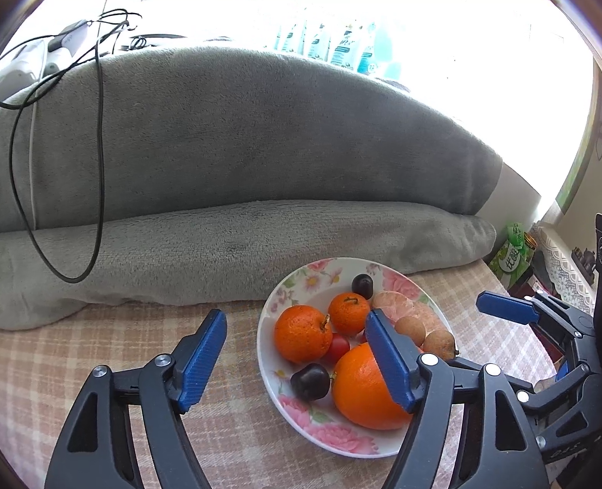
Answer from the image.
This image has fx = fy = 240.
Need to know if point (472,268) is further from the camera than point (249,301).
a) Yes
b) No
a) Yes
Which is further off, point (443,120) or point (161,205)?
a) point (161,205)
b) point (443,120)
b) point (443,120)
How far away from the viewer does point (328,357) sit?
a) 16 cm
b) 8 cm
a) 16 cm
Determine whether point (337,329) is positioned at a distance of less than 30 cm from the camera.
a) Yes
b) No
a) Yes
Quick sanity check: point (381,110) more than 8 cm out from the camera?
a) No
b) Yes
b) Yes
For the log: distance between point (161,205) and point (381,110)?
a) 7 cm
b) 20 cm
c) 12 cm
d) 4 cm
b) 20 cm
